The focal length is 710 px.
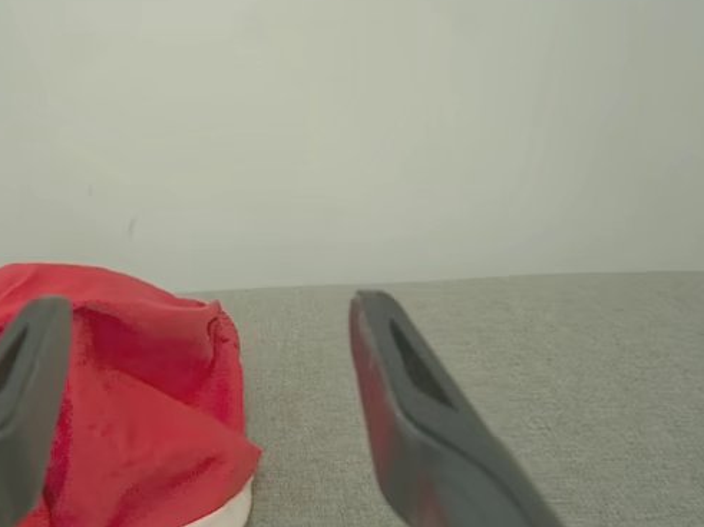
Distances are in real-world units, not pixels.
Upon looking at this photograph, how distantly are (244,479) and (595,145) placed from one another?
0.511 meters

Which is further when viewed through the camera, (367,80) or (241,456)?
(367,80)

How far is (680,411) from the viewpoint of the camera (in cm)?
36.3

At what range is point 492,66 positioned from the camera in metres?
0.635

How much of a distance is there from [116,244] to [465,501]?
2.033ft

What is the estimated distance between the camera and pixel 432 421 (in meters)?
0.087

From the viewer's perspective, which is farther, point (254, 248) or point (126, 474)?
point (254, 248)

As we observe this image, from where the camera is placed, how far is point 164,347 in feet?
0.902

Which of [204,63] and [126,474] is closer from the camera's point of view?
[126,474]

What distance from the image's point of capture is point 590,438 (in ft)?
1.105

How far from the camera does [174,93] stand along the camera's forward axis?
0.611 m

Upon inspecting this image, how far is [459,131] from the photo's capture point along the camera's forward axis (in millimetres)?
650

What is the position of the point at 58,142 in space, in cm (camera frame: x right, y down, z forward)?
(-26.5, -11.1, 61.1)

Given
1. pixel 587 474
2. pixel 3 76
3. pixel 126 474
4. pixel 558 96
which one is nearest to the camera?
pixel 126 474

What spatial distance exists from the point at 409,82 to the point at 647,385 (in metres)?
0.347

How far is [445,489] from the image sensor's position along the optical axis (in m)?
0.079

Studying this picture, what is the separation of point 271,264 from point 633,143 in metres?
0.337

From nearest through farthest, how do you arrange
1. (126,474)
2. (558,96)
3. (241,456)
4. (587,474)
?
(126,474)
(241,456)
(587,474)
(558,96)

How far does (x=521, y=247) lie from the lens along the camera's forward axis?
0.693m

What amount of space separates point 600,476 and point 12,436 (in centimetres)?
28.4

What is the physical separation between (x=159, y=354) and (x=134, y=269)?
40.6 centimetres

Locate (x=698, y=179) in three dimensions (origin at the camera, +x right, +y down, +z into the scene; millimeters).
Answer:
(307, -74, 688)

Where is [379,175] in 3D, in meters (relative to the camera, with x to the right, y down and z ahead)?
(0.023, -0.079, 0.655)
